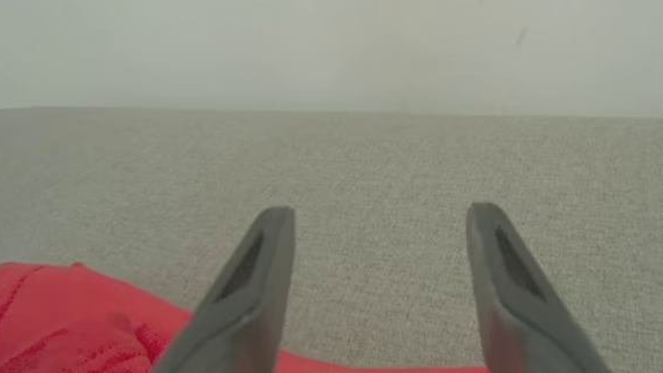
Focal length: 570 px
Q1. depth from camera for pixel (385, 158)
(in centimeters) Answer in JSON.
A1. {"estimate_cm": 34.0}

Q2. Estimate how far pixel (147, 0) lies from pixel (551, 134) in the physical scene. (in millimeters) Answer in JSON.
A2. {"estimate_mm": 476}

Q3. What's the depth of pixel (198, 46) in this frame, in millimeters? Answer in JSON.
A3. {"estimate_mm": 635}

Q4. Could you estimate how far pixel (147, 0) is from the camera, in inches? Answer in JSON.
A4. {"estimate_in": 24.8}

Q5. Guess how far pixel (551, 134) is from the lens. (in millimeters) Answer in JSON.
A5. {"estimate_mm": 331}

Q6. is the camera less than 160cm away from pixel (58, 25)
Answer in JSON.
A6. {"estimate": true}

